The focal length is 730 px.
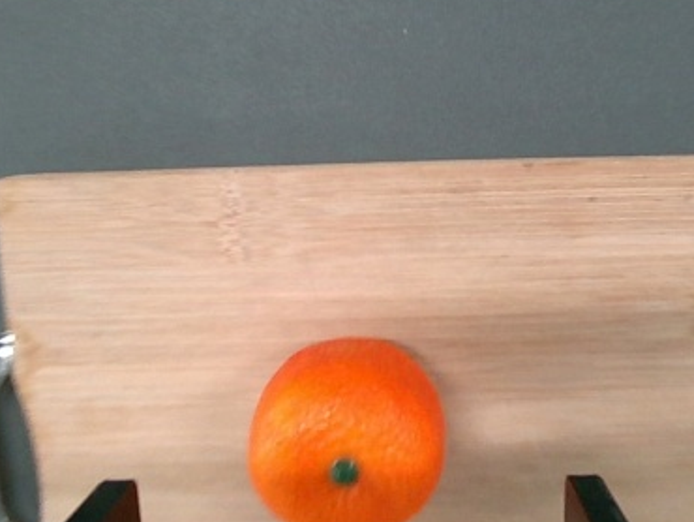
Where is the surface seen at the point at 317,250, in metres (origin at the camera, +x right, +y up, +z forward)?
(-0.011, 0.004, 0.275)

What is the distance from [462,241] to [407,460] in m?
0.083

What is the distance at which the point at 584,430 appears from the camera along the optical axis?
0.908 feet

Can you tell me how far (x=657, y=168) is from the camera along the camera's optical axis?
0.258 metres

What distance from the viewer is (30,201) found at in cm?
28.4

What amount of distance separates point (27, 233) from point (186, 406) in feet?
0.295

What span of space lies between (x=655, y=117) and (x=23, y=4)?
0.798ft

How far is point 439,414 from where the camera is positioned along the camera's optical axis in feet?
0.841

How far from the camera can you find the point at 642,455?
0.276 meters

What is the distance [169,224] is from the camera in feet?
0.917

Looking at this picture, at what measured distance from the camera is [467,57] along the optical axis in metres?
0.269

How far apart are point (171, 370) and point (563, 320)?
6.00 inches

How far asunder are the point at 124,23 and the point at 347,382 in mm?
160

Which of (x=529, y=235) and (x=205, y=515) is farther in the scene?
(x=205, y=515)

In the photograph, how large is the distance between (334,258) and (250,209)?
3.6cm

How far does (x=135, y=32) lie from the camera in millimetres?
280

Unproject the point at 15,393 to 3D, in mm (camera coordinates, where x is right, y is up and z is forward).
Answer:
(-136, -54, 309)

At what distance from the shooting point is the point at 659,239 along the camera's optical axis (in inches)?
10.30

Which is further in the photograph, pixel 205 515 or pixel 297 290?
pixel 205 515

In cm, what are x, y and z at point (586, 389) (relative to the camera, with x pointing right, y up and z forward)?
(9.2, -4.9, 27.4)

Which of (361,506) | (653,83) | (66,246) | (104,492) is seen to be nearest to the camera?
(104,492)

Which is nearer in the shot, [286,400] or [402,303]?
[286,400]

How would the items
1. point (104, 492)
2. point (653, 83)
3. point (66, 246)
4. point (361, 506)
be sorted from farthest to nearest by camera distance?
point (66, 246)
point (653, 83)
point (361, 506)
point (104, 492)
